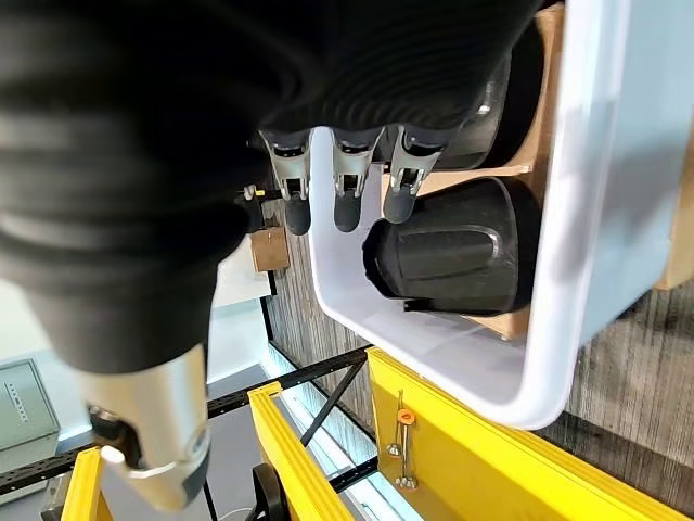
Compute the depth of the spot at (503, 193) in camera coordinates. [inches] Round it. ~12in
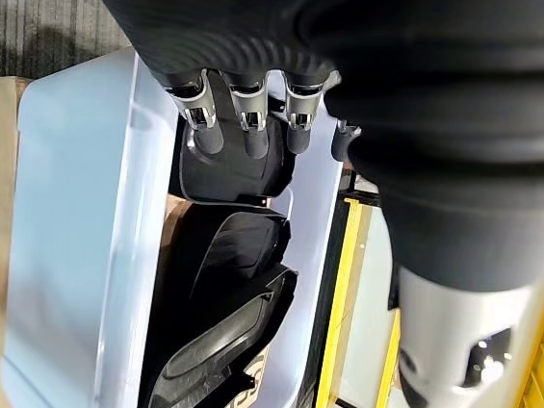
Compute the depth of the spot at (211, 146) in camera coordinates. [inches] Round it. ~7in
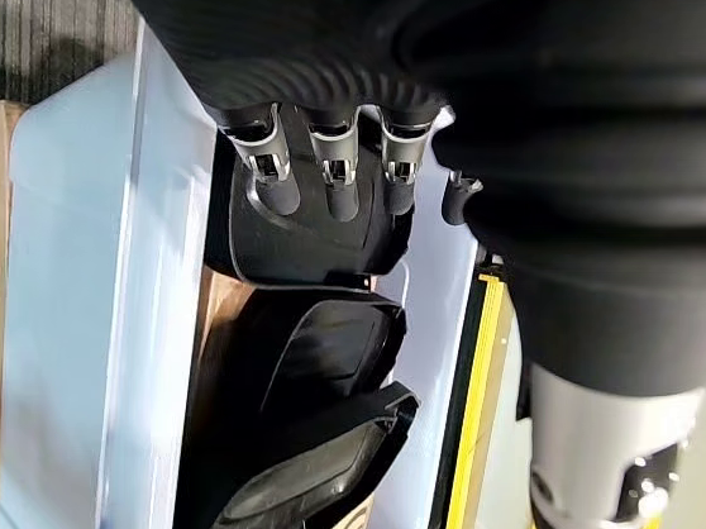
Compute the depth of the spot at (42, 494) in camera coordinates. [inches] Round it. ~11in
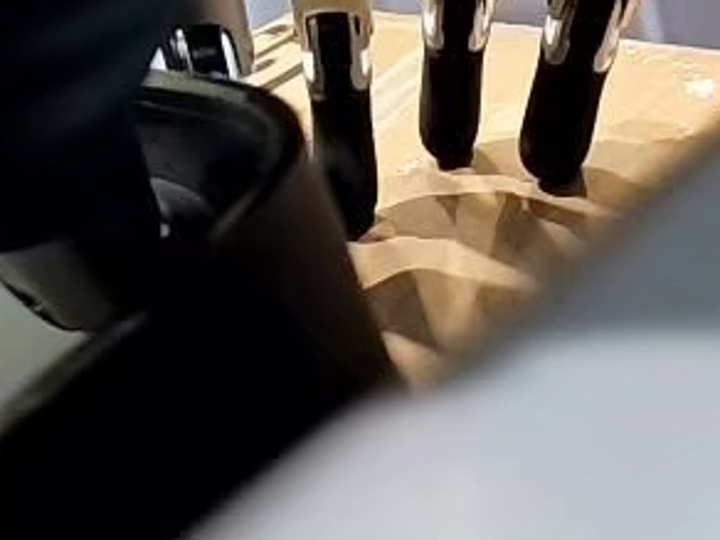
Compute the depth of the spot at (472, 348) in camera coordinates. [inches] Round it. ~5in
